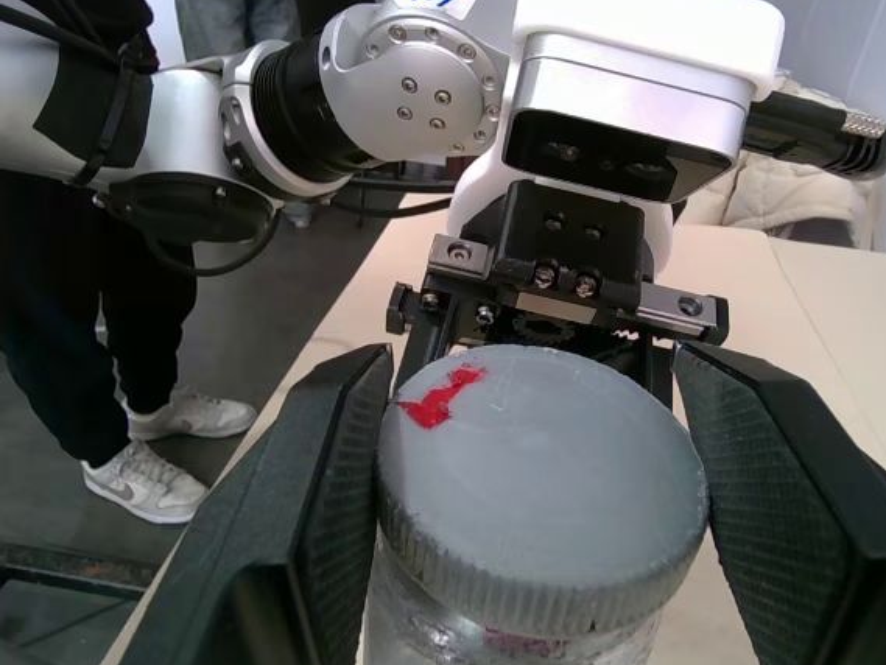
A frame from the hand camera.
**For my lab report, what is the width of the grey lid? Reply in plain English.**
I'd say 4.4 centimeters.

